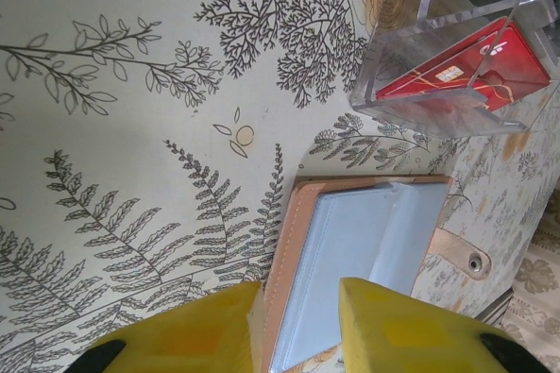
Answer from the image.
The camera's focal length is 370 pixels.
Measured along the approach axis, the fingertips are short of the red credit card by 96 mm.
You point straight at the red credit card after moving 97 mm right and 37 mm up.
